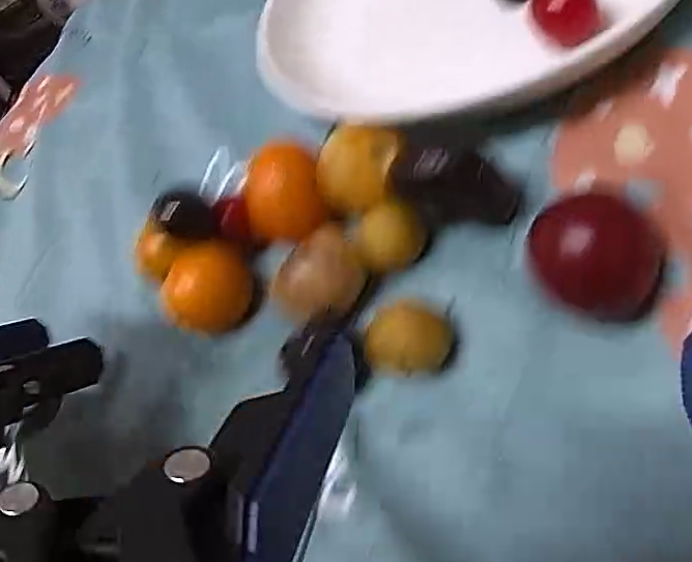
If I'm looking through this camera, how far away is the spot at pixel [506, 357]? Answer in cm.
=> It's roughly 20.8 centimetres from the lens.
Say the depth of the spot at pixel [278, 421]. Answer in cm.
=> 9.6 centimetres, roughly.
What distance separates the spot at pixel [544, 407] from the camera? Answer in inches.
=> It's 7.6 inches away.
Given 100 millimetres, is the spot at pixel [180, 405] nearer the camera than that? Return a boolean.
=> false
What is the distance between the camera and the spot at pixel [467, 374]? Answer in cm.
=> I'd estimate 21.4 centimetres.
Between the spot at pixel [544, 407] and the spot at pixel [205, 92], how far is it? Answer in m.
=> Estimated: 0.303 metres.
